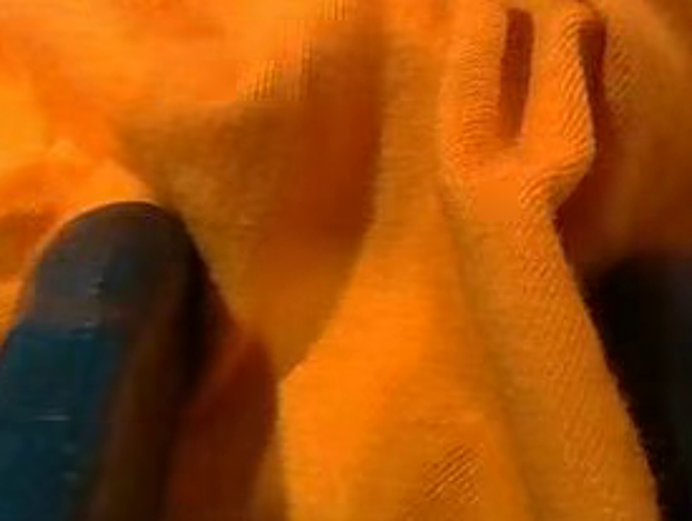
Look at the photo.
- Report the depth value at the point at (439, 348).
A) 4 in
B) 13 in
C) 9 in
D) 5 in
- A) 4 in
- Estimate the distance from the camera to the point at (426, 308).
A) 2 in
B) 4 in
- B) 4 in
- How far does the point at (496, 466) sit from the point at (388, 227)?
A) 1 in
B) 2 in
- A) 1 in
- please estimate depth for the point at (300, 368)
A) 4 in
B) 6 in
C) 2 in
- A) 4 in
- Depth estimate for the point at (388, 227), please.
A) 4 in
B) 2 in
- A) 4 in
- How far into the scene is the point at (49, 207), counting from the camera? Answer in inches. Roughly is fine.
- 4 in.
